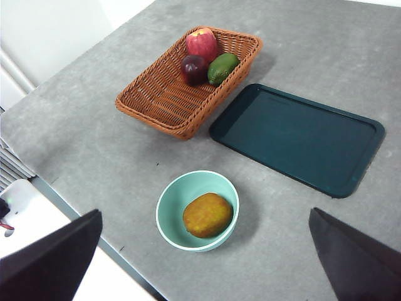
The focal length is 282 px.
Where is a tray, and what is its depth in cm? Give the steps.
Location: (301, 139)
Edges: (232, 101), (368, 166)
Size in pixels = √((368 − 232)² + (166 − 101)²) = 151 px
Actual size ≈ 26.9 cm
Depth = focal length × actual size ÷ size in pixels = 282 × 26.9 ÷ 151 = 50.2 cm
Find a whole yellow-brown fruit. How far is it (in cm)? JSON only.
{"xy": [208, 214], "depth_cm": 39.4}
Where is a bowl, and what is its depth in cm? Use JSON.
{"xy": [166, 216], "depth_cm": 41.3}
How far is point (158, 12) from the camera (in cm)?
87.4
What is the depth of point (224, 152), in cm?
50.8
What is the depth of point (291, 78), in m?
0.582
